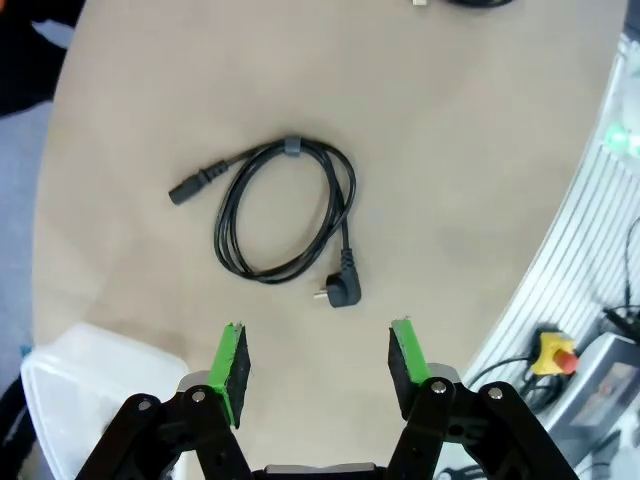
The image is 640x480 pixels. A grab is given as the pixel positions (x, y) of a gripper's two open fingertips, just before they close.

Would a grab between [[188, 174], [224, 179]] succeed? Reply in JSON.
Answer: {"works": false, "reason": "finger_hits_object"}

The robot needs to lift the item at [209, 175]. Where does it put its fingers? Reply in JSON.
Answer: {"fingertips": [[196, 160], [216, 192]]}

